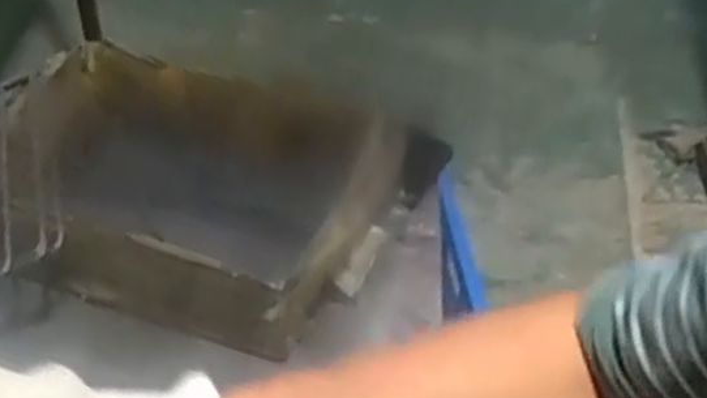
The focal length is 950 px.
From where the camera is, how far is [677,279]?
1.156 feet

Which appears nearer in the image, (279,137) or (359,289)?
(359,289)

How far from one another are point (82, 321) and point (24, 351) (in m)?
0.041

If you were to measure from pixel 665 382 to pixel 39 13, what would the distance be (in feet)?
6.272

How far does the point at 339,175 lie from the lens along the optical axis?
69.7 cm

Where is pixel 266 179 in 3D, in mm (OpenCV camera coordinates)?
(-65, -15, 711)

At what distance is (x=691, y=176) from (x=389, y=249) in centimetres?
119.5

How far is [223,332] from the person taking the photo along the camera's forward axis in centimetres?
57.1

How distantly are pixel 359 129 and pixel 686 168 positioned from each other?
116.3 cm

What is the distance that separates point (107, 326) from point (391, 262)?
0.613 ft

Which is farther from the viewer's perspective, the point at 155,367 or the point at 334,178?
the point at 334,178

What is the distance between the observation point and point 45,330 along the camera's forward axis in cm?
57.5

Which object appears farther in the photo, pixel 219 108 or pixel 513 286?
pixel 513 286

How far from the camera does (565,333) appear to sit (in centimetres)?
41.0

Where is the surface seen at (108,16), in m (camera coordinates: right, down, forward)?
(-0.624, -0.467, 2.414)

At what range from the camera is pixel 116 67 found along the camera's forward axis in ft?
2.289

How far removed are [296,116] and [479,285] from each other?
33.18 inches

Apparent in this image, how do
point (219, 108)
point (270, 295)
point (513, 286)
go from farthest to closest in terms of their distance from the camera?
point (513, 286) → point (219, 108) → point (270, 295)

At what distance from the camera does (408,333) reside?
62.4 cm

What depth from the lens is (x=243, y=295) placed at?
0.536 m

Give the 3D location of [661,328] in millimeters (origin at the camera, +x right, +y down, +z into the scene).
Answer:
(110, 47, 351)

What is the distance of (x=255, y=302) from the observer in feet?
1.762

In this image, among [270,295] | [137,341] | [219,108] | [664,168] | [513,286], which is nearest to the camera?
[270,295]
